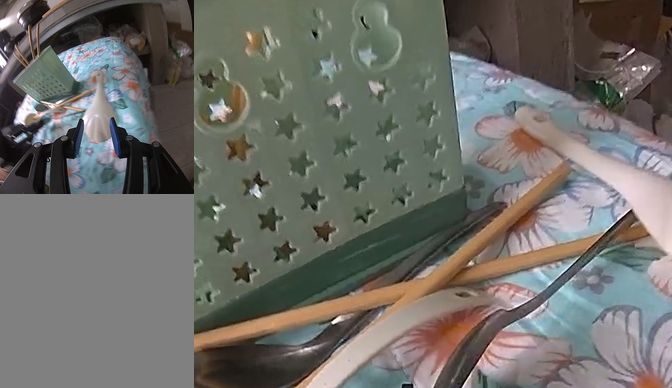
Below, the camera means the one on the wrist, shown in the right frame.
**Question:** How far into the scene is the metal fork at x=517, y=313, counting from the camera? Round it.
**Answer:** From the lens, the metal fork at x=517, y=313 is about 16 centimeters away.

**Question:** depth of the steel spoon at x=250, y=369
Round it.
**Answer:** Seen from the camera, the steel spoon at x=250, y=369 lies at a depth of 15 centimeters.

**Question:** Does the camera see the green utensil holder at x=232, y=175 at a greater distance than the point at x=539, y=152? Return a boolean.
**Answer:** false

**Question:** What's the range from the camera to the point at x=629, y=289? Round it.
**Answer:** The depth of the point at x=629, y=289 is 17 centimeters.

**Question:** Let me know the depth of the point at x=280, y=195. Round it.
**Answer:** The point at x=280, y=195 sits 16 centimeters from the camera.

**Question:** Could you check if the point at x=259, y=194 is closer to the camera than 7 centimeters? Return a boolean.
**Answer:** false

